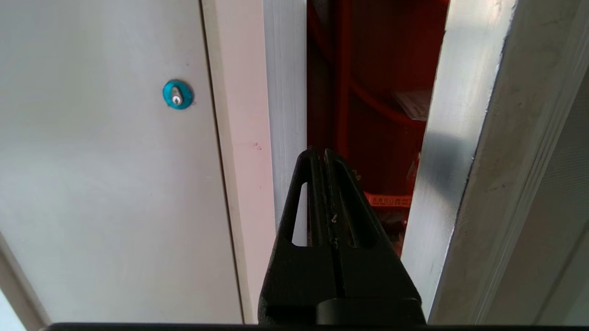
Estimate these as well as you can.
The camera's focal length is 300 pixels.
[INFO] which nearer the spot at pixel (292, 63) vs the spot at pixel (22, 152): the spot at pixel (292, 63)
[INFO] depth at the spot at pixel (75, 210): 612 mm
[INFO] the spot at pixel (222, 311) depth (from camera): 732 mm
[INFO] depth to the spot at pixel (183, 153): 562 mm
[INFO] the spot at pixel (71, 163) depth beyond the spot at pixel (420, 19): 168 mm
